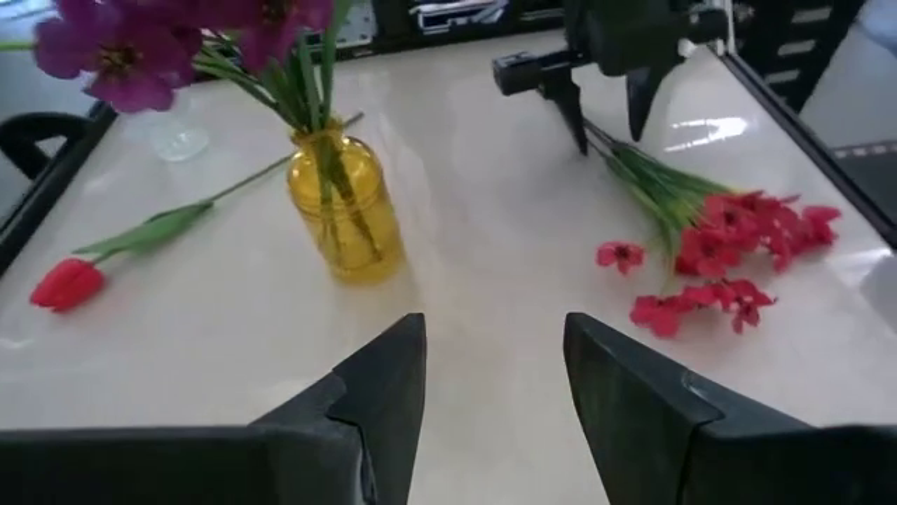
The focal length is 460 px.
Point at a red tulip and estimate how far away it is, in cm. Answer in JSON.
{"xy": [69, 282], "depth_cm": 36.3}
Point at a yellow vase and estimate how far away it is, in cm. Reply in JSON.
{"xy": [344, 211], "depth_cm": 30.3}
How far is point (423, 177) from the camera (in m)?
0.434
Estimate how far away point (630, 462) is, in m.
0.074
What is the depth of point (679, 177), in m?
0.367
